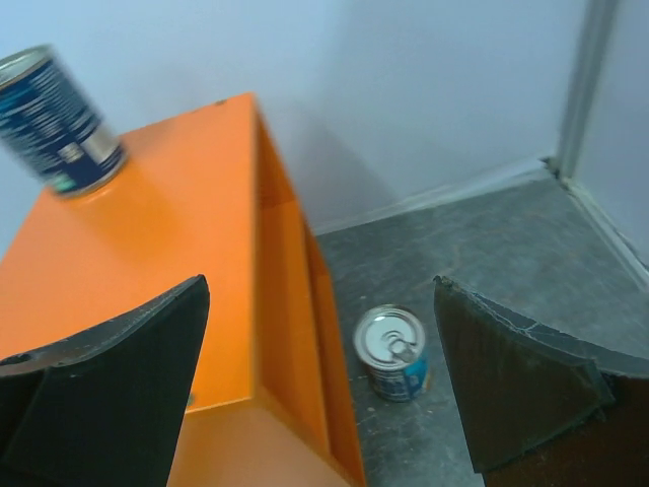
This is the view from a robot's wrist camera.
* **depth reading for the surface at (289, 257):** 47.7 cm
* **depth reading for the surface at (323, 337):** 59.5 cm
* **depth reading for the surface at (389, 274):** 65.4 cm
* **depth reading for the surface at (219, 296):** 25.0 cm
